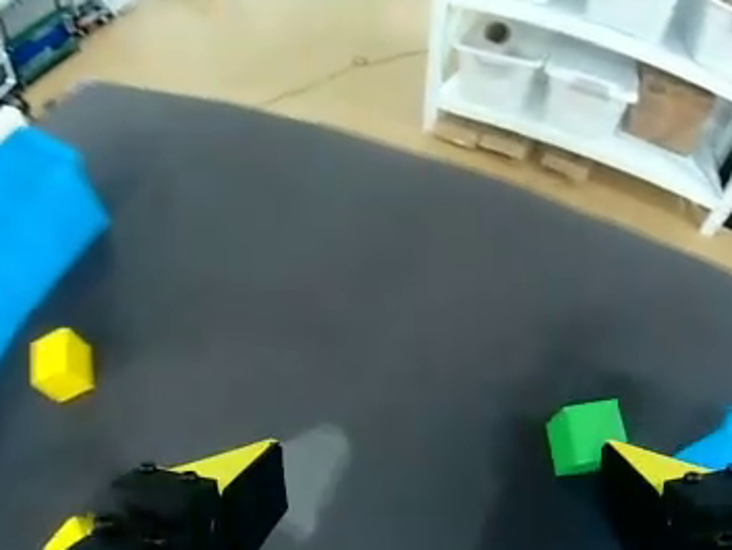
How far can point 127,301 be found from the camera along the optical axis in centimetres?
27.2

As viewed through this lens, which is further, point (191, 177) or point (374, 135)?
point (374, 135)

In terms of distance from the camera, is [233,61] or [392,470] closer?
[392,470]

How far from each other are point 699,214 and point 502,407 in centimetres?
153.8

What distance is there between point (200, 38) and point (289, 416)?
8.960 ft

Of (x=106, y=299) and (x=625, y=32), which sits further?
(x=625, y=32)

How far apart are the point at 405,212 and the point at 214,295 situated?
0.459 feet

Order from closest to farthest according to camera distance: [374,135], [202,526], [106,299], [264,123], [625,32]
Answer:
[202,526] → [106,299] → [264,123] → [625,32] → [374,135]

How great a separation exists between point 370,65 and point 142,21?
223.3 centimetres

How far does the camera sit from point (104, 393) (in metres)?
0.232

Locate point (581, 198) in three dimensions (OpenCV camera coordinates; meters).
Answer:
(0.703, -0.264, 1.312)

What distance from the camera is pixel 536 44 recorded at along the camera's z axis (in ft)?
3.841

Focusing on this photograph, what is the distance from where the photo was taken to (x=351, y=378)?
232 mm

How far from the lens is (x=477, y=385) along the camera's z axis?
0.738 ft

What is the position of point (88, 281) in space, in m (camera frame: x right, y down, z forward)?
(-0.213, 0.002, 0.284)

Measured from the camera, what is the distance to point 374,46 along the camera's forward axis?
1989 mm

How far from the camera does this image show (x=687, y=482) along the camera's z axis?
0.065m

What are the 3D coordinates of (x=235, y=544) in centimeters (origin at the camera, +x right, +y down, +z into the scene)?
(-3.1, 5.6, 7.8)

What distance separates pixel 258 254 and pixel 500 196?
0.177 meters

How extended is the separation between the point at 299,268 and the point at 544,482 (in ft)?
0.626

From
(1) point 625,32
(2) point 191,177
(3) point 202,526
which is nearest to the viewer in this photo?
(3) point 202,526

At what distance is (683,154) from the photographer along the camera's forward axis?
1.192 metres

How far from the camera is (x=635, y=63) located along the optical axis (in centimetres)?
113.8
